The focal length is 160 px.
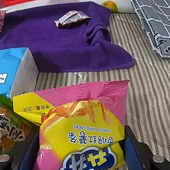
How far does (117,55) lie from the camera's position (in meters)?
0.233

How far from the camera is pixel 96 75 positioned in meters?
0.232

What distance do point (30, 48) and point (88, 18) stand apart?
134 mm

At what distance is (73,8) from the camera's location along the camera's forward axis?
0.350m

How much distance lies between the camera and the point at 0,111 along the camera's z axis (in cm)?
13.9

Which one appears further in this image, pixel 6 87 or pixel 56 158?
pixel 6 87

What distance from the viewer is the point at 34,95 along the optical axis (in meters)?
0.114

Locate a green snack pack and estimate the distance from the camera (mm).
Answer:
(0, 131), 128 mm

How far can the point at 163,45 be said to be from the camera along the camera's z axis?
0.777 feet

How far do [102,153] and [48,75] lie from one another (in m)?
0.176

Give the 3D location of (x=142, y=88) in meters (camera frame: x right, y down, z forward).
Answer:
(0.082, 0.005, 0.211)

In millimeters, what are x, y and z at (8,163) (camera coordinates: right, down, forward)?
(-39, 40, 64)

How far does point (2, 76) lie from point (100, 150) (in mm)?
136

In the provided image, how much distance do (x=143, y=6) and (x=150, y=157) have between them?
0.300 metres

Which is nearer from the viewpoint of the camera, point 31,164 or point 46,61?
point 31,164

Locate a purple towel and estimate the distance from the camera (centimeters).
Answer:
(40,38), 30.3 centimeters

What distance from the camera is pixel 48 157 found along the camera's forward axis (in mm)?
77

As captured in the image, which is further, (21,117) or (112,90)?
(21,117)

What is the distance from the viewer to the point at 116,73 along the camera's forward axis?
233mm
